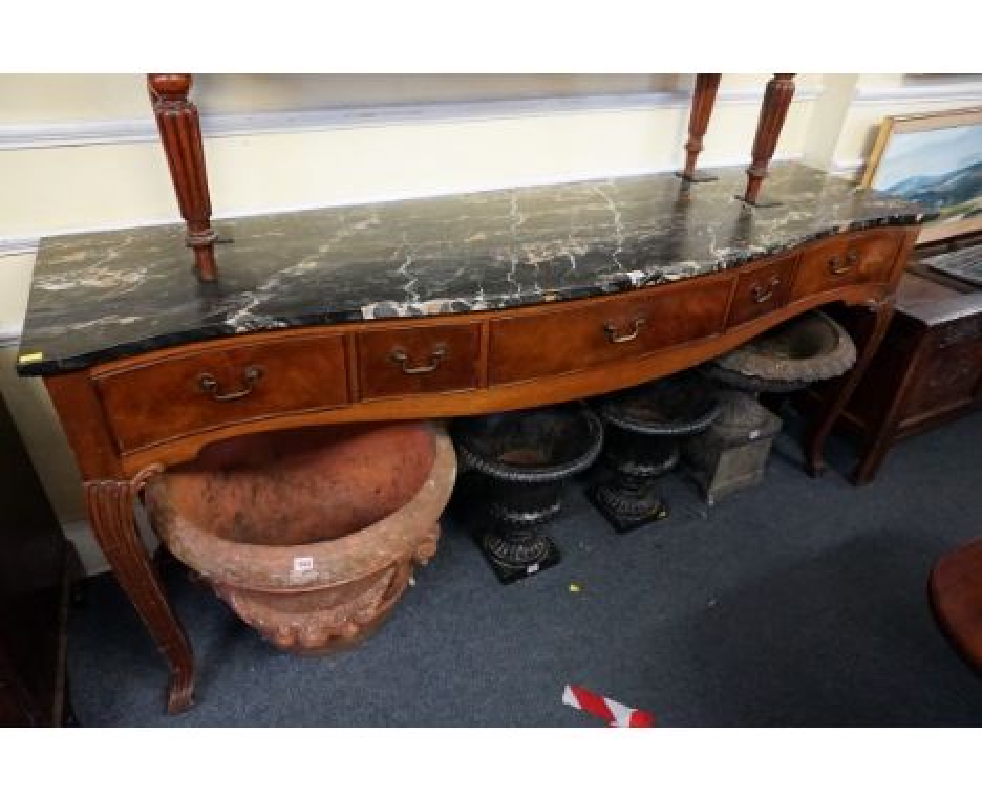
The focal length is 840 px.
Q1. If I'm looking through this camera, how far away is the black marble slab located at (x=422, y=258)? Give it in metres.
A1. ~1.665m.

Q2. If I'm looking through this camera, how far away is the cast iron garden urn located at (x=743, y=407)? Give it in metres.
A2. ~2.353m.

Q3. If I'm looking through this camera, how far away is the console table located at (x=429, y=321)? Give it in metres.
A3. ~1.506m.

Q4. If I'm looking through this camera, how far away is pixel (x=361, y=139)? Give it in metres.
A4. ~1.856m.

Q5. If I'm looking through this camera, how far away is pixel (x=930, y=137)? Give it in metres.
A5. ~2.576m.

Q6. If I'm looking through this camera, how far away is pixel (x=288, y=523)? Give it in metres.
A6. ~1.964m.

